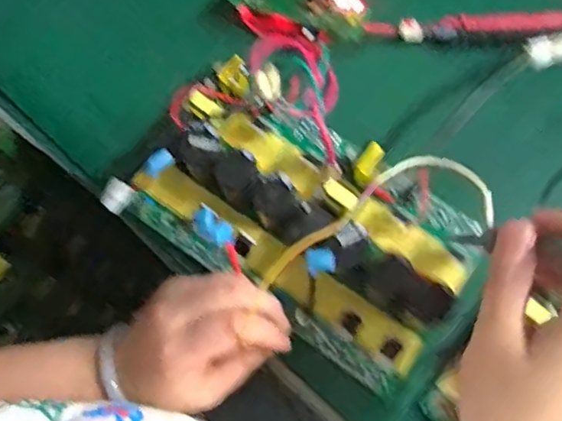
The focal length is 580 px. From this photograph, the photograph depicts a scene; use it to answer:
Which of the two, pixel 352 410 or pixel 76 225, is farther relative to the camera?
pixel 76 225

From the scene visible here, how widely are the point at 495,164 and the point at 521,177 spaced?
0.066ft

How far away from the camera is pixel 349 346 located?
15.86 inches

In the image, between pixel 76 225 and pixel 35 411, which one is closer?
pixel 35 411

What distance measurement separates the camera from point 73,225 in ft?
2.493

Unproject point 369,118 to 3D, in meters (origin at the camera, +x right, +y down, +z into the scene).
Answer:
(0.069, -0.071, 0.450)

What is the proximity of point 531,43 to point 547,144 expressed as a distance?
7.8 centimetres

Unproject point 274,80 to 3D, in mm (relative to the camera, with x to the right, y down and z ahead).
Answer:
(-5, -93, 418)

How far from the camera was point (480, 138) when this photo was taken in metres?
0.446

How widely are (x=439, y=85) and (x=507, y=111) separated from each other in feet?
0.188

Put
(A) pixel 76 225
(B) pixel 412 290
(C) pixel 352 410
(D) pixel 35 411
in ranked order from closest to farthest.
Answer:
1. (D) pixel 35 411
2. (B) pixel 412 290
3. (C) pixel 352 410
4. (A) pixel 76 225

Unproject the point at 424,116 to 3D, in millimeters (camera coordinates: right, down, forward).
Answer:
(111, -73, 450)

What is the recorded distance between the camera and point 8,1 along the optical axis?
52.2 centimetres

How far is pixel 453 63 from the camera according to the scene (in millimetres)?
454

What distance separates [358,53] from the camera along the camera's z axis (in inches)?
17.93

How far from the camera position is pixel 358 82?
453mm

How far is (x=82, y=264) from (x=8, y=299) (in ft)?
0.322

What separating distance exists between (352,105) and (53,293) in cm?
51.4

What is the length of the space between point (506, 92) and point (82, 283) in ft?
1.911

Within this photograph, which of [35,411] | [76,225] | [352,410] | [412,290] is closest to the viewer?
[35,411]

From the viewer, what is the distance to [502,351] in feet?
0.890

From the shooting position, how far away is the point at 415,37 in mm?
456
